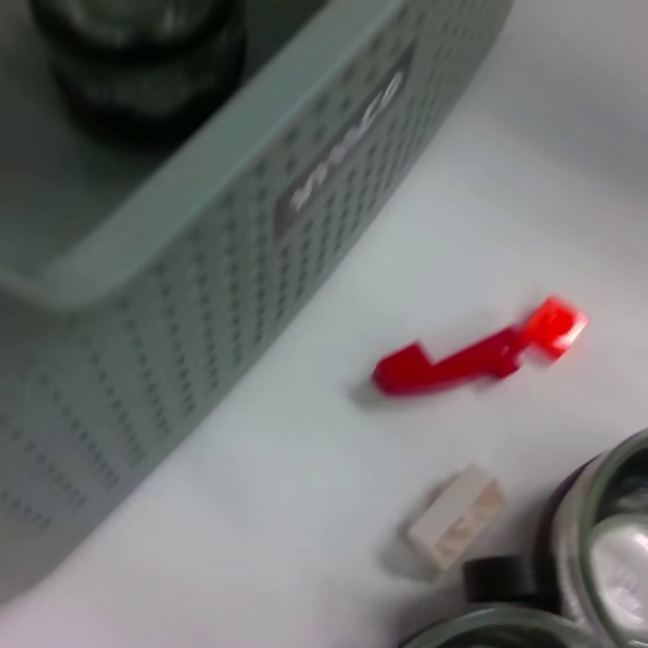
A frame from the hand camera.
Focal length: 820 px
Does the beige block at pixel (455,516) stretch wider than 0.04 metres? No
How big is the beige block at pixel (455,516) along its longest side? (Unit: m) 0.034 metres
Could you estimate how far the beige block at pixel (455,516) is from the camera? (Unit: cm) 25.5 centimetres
